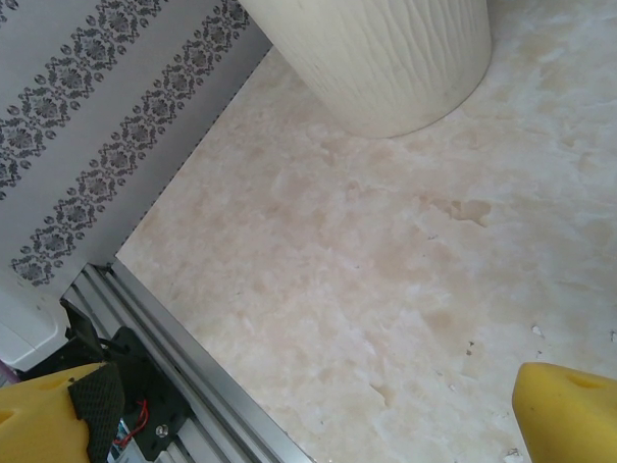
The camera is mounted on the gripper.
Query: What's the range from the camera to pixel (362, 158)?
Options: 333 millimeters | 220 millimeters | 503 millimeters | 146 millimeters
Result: 503 millimeters
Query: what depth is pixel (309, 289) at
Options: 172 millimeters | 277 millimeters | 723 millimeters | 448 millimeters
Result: 448 millimeters
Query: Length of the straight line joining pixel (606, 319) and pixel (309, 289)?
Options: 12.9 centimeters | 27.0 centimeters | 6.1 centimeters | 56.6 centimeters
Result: 27.0 centimeters
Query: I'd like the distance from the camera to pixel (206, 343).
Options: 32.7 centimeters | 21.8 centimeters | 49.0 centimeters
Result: 49.0 centimeters
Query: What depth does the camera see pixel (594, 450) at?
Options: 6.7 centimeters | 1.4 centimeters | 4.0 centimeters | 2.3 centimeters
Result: 6.7 centimeters
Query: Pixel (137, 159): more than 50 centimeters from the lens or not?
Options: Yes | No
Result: Yes
